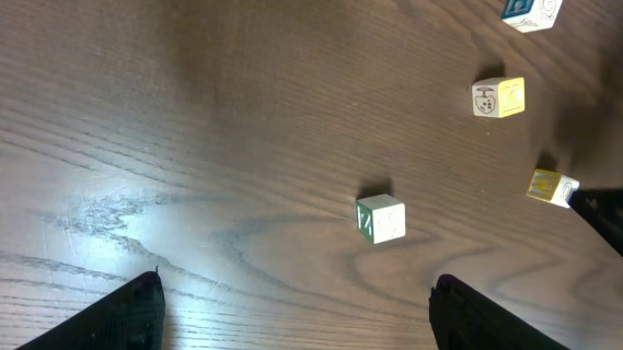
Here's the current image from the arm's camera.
Need the camera-distance difference: the spot at (502, 261) minus the spot at (279, 47). Reply in plain English. Answer: The camera's distance to the spot at (502, 261) is greater than its distance to the spot at (279, 47) by 13.6cm.
How far is it from the spot at (179, 101) over to the spot at (397, 333)? Reply in plain English. Answer: Taking depth into account, the spot at (179, 101) and the spot at (397, 333) are 30.9cm apart.
Can you tell me which is farther away, the spot at (576, 193) or the spot at (179, 101)? Reply in plain English. Answer: In this photo, of the spot at (576, 193) and the spot at (179, 101), the more distant one is the spot at (576, 193).
